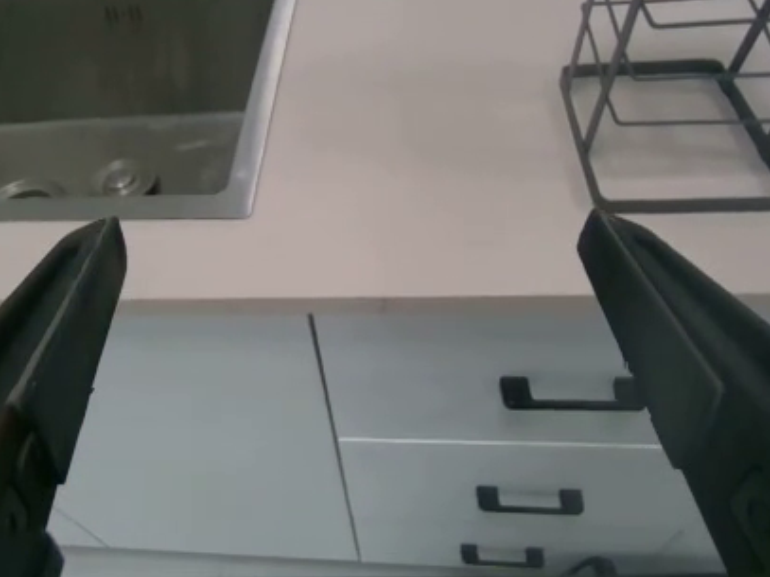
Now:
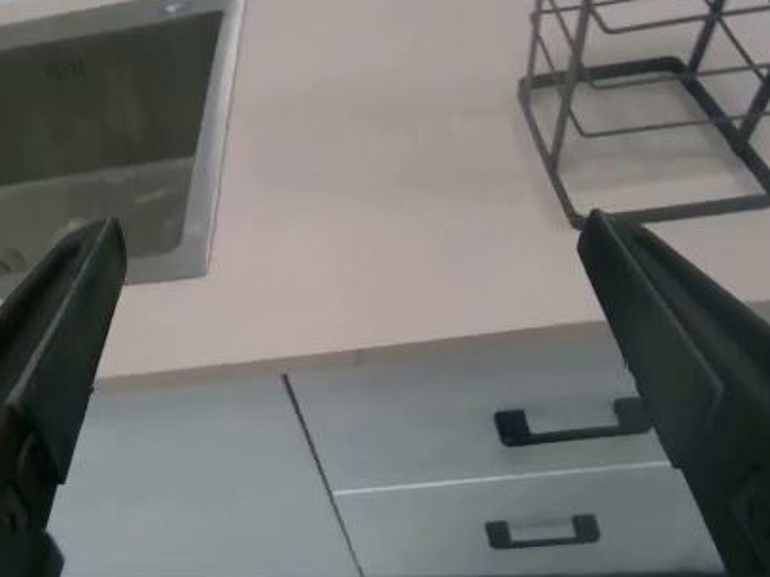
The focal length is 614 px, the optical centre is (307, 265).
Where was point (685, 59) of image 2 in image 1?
[726, 62]
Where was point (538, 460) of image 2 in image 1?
[536, 428]
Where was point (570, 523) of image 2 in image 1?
[557, 495]
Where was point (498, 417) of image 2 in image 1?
[503, 381]
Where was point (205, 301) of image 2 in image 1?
[246, 240]
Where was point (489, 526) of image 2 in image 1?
[480, 490]
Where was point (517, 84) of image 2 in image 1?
[560, 71]
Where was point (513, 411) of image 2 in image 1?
[517, 377]
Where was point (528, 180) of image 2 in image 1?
[559, 161]
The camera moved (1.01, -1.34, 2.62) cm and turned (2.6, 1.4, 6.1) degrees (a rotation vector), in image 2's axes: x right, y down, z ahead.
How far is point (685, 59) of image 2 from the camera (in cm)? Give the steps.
Match in image 1: (726, 62)
Lens distortion: too large to triangulate
Depth by eye ≈ 41.4 cm
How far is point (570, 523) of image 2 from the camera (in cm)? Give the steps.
Match in image 1: (557, 495)
Lens distortion: small
With the camera's turn undone = (557, 495) rotated by (-2.6, -1.4, -6.1) degrees = (568, 497)
Shift in y = 497 − 523 = -26 px
Pixels from centre = 497 − 265 = 232 px
Depth = (focal length × move down − pixels from centre × move ahead) / shift = (614 × (-1.34) − 232 × 2.62) / (-26) = (-822.76 − 607.84) / (-26) = -1430.6 / (-26) = 55.0 cm
